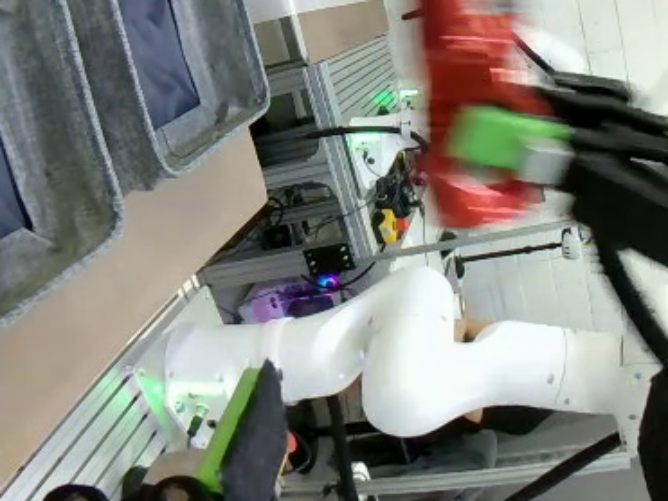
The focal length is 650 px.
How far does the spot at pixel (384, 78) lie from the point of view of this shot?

253.8 centimeters

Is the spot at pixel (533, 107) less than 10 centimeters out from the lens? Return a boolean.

false

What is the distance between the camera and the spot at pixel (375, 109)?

230.6 centimeters

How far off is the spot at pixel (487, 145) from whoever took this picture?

25.0 centimeters

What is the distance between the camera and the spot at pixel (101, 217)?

51.7 centimeters

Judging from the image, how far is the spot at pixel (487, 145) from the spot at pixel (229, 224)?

64.1 centimeters

